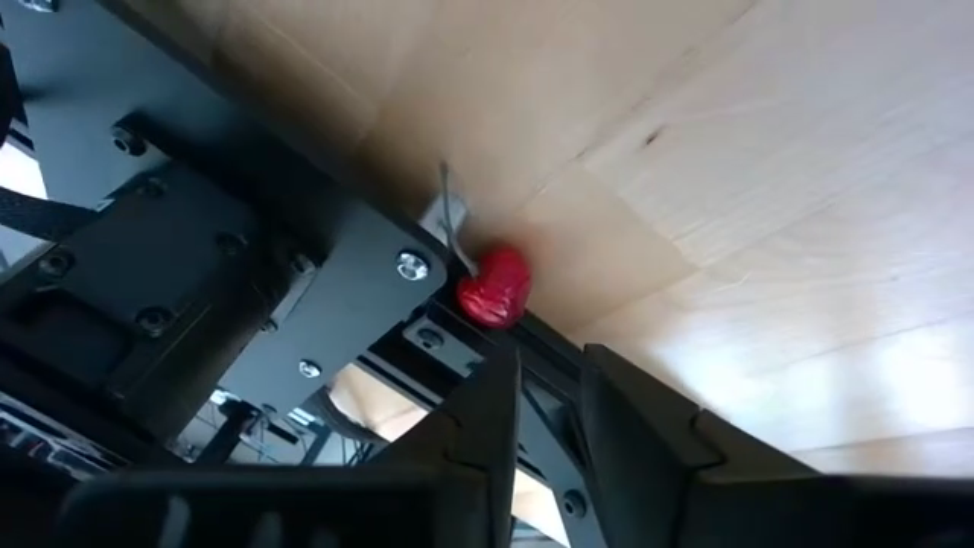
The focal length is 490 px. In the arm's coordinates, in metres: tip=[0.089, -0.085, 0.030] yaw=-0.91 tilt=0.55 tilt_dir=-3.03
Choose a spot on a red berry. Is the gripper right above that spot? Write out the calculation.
Red berry: pixel (495, 286)
Spot straight below the gripper: (578, 229)
Error right in the image ≈ -0.021 m
Error up in the image ≈ -0.018 m
Image right, in the arm's axes = (cos(yaw), sin(yaw)) = (cos(-0.91), sin(-0.91)) = (0.614, -0.790)
Image up, in the arm's axes = (-sin(yaw), cos(yaw)) = (0.790, 0.614)
Move = error right · image right + error up · image up = -0.021 · (0.614, -0.790) + (-0.018) · (0.790, 0.614) = (-0.027, 0.006) m
New position = tip + move = (0.089, -0.085) + (-0.027, 0.006) = (0.062, -0.079) m
Length of the move = √((-0.027)² + 0.006²) = 0.028 m
Lined up (within 0.02 m)? 0.028 ≥ 0.02, so no
